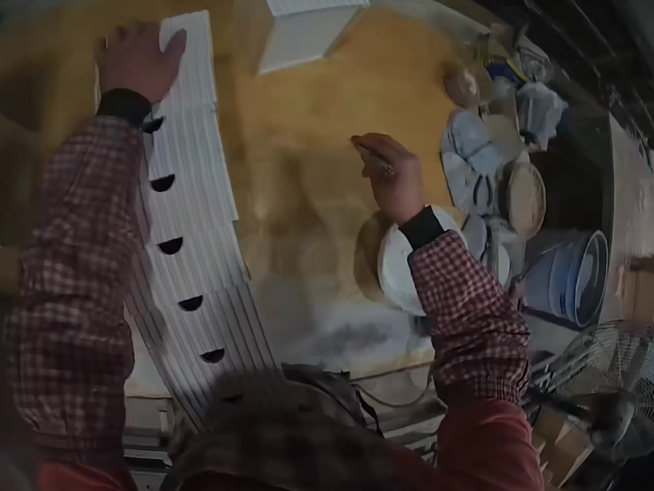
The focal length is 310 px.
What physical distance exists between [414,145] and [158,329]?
524 mm

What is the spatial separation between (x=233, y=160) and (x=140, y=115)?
9.15 inches

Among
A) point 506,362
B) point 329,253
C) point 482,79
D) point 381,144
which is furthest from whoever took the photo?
point 482,79

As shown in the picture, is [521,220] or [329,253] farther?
[521,220]

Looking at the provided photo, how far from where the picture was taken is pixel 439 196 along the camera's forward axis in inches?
23.00

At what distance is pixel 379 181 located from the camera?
335 mm

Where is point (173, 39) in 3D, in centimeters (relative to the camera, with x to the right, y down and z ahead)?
(-16.4, -21.8, 24.0)

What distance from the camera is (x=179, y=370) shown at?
291mm

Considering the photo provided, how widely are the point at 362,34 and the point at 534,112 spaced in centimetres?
41.5

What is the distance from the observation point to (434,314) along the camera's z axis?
34.2 cm

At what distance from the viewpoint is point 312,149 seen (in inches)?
19.43

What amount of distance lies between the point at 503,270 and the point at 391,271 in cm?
37.7

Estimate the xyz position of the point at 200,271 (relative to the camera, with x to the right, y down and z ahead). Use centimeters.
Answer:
(-12.9, 2.7, 29.1)

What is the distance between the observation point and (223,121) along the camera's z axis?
17.71 inches

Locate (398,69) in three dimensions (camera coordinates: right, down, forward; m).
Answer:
(0.143, -0.353, 0.529)

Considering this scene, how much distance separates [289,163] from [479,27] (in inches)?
26.28

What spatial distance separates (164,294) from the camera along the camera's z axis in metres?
0.281

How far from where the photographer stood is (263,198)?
0.485m

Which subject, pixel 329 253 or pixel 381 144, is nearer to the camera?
pixel 381 144

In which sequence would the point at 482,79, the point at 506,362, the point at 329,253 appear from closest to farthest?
1. the point at 506,362
2. the point at 329,253
3. the point at 482,79

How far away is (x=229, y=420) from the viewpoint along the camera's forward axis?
314 mm

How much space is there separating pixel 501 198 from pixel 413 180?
0.429 m
